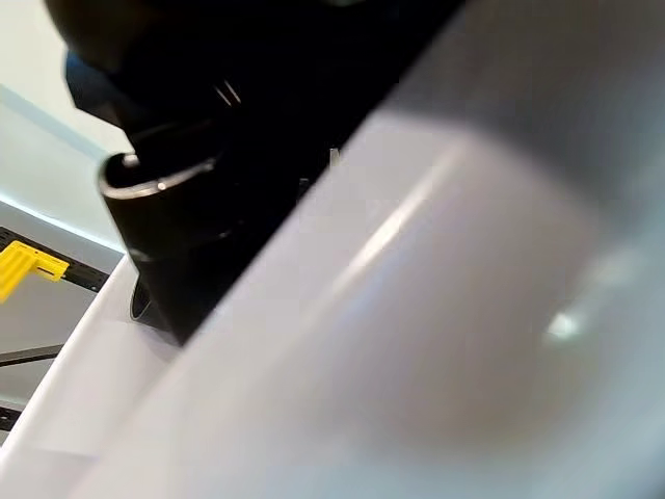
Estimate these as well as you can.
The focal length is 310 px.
What distance is the surface at (498, 375) from the camera at?
Options: 4.0 cm | 8.3 cm
8.3 cm
Camera-to-surface at (395, 152) range?
Options: 5.2 cm | 10.4 cm | 7.3 cm | 14.6 cm
5.2 cm
Is distance camera to the surface at (442, 180) smaller than 2.2 cm?
Options: No | Yes
No
How far from the camera would you say the surface at (473, 169) is?
Options: 5.2 cm | 10.4 cm | 2.6 cm
5.2 cm
Is the surface at (135, 203) at less than 20 cm from the camera?
Options: No | Yes
Yes
